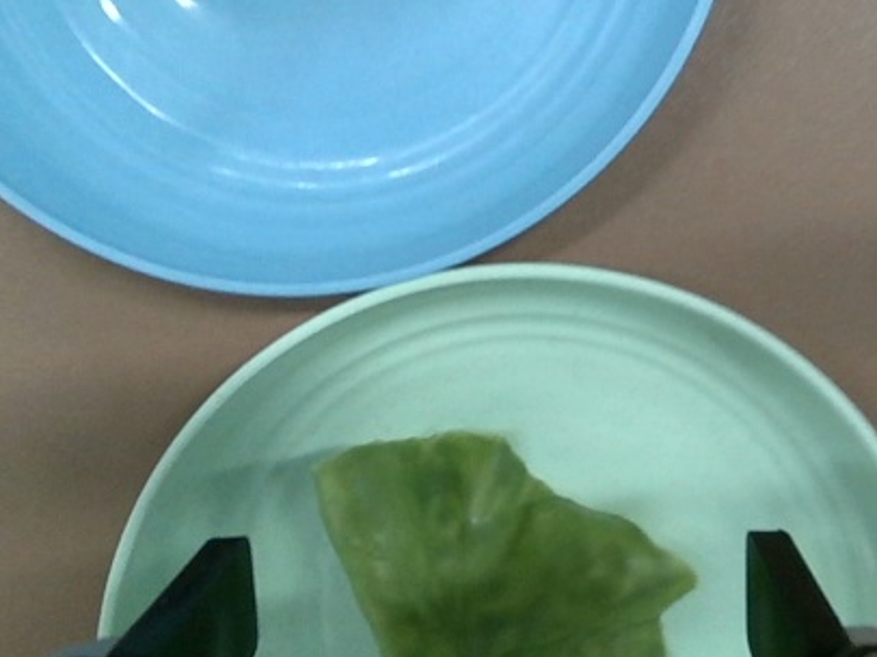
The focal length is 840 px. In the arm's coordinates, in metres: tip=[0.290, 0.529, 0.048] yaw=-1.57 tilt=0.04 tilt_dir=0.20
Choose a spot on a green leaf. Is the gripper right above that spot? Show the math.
Green leaf: pixel (513, 599)
Going straight down, the gripper lands at: (513, 474)
Error right in the picture ≈ 0.000 m
Error up in the picture ≈ -0.028 m
Picture right, in the arm's axes = (cos(yaw), sin(yaw)) = (cos(-1.57), sin(-1.57)) = (0.001, -1.000)
Picture up, in the arm's axes = (-sin(yaw), cos(yaw)) = (1.000, 0.001)
Move = error right × picture right + error up × picture up = 0.000 × (0.001, -1.000) + (-0.028) × (1.000, 0.001) = (-0.028, 0.000) m
New position = tip + move = (0.290, 0.529) + (-0.028, 0.000) = (0.262, 0.529) m
Length of the move = √((-0.028)² + 0.000²) = 0.028 m
Lined up (within 0.02 m)? 0.028 ≥ 0.02, so no
